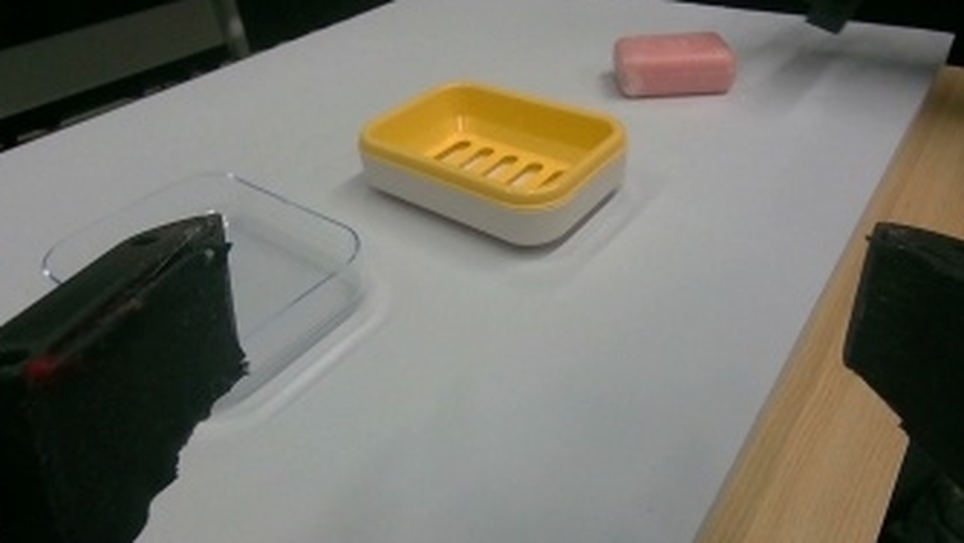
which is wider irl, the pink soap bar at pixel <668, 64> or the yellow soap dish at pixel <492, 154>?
The yellow soap dish
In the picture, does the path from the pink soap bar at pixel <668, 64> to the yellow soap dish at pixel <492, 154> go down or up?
Down
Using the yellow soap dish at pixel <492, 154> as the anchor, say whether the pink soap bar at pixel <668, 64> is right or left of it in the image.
Right
